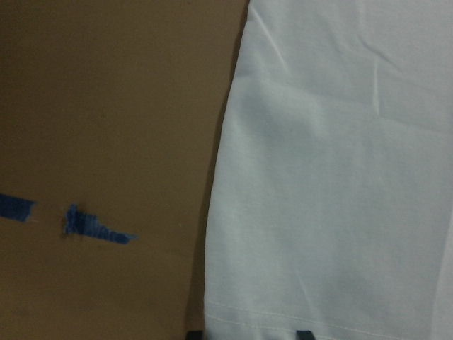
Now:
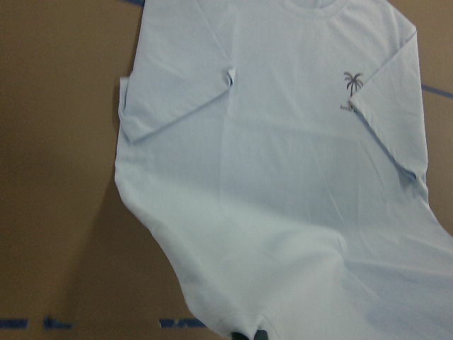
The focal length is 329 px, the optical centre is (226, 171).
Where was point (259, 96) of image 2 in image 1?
out of view
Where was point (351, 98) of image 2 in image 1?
out of view
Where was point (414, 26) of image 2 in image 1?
out of view
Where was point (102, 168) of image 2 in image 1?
out of view
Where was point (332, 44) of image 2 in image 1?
out of view
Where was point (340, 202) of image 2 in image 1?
out of view
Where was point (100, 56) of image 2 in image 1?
out of view
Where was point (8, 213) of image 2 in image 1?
out of view
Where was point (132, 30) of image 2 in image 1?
out of view
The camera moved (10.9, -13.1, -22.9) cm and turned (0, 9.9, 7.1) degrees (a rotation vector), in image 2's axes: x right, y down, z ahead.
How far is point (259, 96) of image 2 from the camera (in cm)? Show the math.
Match in image 1: out of view, so can't triangulate
Depth: about 49.0 cm
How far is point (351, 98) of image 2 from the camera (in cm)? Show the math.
Match in image 1: out of view, so can't triangulate
Depth: about 54.4 cm
